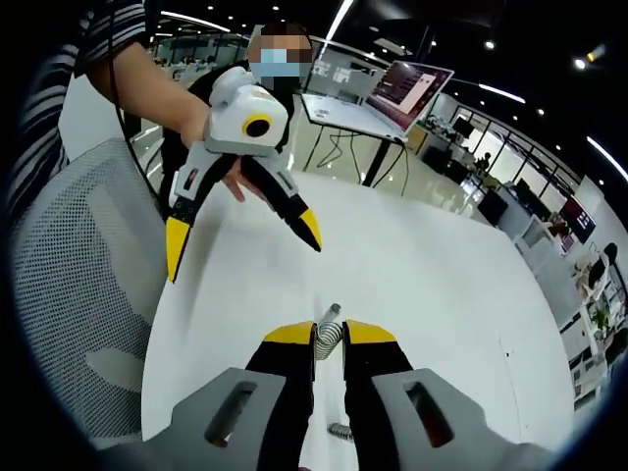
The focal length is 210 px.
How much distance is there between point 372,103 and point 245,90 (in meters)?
0.638

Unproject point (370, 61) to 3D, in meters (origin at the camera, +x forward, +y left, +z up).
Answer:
(3.491, -1.123, 3.994)

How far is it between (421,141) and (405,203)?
14.142 feet

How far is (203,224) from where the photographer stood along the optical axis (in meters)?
0.288

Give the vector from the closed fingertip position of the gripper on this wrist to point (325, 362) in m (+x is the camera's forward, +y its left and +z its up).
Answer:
(0.070, 0.000, -0.078)

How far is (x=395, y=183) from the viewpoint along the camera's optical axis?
106.38 inches

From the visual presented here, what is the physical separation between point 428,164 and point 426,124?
116.0cm

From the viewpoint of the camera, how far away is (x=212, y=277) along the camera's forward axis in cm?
23.1

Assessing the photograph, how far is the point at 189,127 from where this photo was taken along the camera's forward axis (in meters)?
0.183

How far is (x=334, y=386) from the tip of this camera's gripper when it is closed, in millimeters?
112

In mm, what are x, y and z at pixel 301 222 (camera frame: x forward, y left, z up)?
(228, 22, 13)

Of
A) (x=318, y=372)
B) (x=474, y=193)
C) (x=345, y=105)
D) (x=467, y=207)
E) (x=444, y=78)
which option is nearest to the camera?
(x=318, y=372)

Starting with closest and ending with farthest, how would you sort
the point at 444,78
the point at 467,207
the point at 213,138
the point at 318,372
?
the point at 213,138, the point at 318,372, the point at 444,78, the point at 467,207

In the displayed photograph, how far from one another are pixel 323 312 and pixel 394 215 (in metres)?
0.319

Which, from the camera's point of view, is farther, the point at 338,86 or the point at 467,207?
the point at 338,86

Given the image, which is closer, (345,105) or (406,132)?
(406,132)

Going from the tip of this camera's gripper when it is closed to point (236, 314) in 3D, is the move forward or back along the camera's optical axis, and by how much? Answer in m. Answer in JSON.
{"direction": "forward", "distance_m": 0.083}

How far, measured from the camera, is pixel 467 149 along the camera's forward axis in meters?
3.874

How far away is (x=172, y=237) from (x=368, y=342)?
15.6 cm

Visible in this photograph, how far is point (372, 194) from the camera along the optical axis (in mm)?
515

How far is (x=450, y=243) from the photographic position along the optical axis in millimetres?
463

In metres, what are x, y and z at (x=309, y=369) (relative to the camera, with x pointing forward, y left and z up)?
(0.066, 0.005, -0.051)

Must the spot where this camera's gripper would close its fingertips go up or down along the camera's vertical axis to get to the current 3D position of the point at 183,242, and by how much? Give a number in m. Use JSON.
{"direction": "up", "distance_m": 0.055}

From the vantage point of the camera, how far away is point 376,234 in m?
0.395

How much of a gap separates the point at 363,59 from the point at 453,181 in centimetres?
351.9

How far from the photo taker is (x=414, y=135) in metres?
3.872

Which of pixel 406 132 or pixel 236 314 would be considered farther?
pixel 406 132
